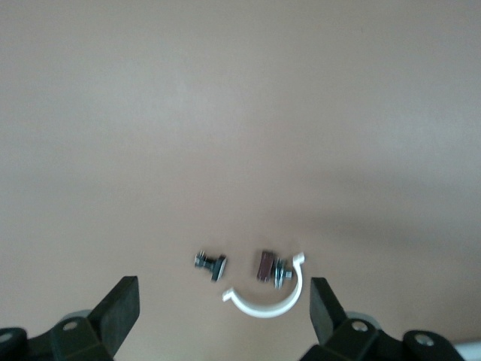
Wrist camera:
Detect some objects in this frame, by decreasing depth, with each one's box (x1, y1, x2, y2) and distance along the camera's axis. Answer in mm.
white curved handle: [222, 253, 305, 318], 635 mm
black metal knob: [195, 251, 227, 282], 615 mm

